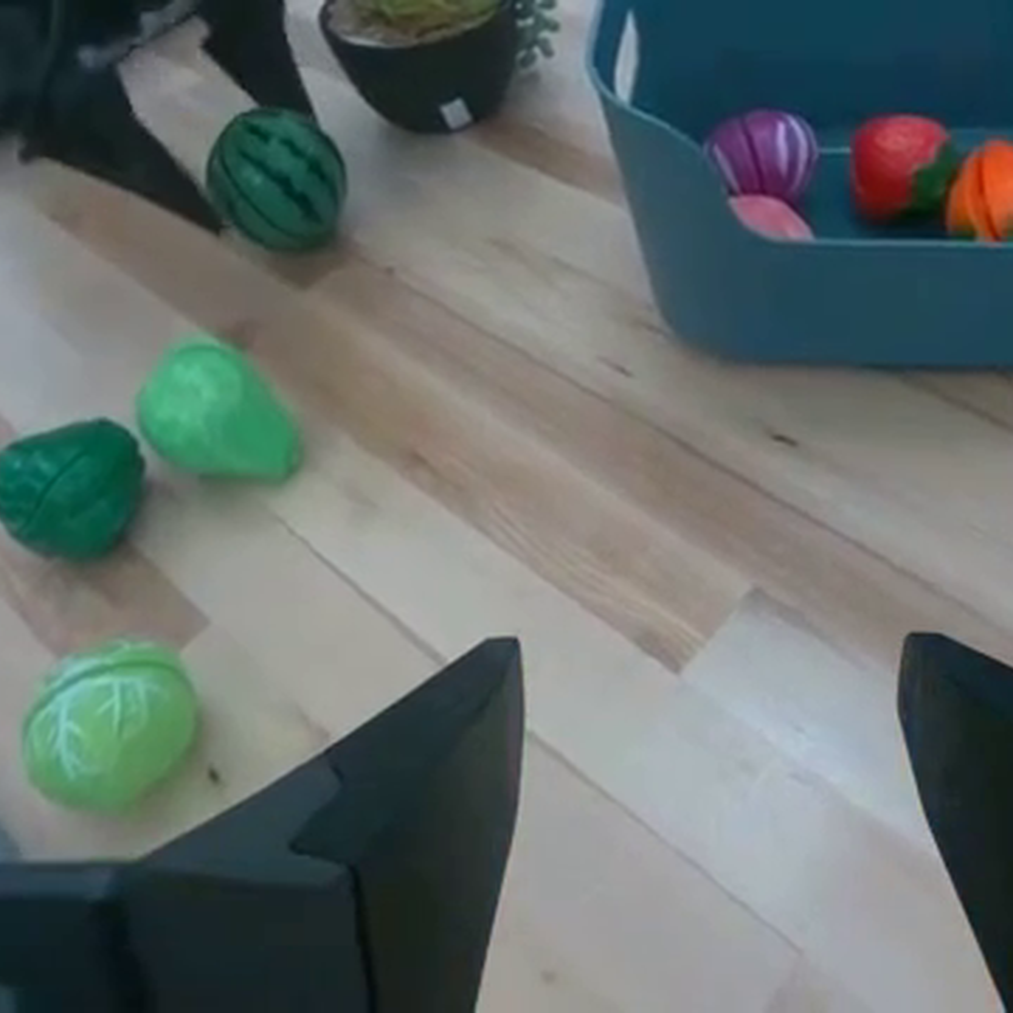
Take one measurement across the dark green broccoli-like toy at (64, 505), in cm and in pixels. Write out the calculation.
Physical span ≈ 4.7 cm
Opposite edges: (64, 429), (64, 555)
Span in the image = 555 - 429 = 126 px
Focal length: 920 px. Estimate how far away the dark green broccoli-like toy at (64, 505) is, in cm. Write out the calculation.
Depth = focal length · physical span / span in the image = 920 · 4.7 / 126 = 34.3 cm
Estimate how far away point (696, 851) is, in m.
0.270
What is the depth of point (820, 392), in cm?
36.7
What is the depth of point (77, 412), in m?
0.400
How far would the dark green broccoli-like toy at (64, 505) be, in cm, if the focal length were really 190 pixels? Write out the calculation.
Depth = focal length · physical span / span in the image = 190 · 4.7 / 126 = 7.1 cm
